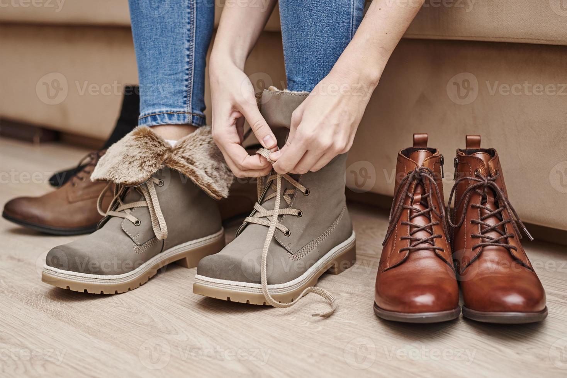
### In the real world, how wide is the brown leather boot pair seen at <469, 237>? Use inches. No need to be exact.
9in, roughly.

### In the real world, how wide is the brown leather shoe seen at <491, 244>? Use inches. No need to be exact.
4in, roughly.

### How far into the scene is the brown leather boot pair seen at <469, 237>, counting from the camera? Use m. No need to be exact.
Approximately 0.87m.

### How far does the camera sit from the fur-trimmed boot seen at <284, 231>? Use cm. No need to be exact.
The depth is 90cm.

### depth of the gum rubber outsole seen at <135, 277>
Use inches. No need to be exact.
36in or so.

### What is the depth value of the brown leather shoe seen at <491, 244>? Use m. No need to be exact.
Maybe 0.84m.

